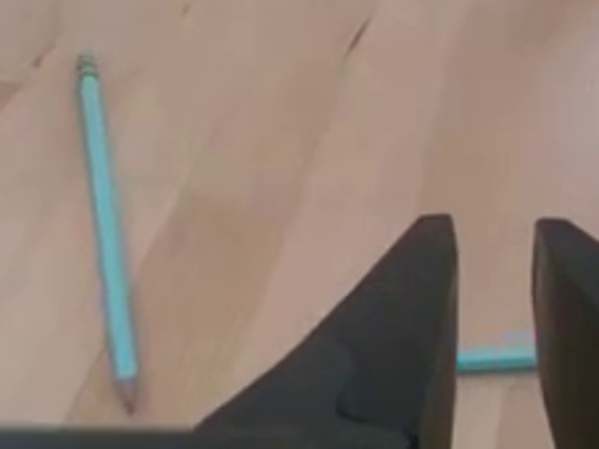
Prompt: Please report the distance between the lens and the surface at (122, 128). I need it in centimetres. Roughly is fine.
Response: 38

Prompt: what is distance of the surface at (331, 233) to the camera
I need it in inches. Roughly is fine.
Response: 14

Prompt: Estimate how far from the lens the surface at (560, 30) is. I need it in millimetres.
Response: 431

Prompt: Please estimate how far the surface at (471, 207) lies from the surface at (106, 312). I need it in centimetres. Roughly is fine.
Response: 15

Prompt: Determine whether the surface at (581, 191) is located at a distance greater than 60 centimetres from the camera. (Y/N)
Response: N.

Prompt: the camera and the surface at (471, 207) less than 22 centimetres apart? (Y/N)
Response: N.

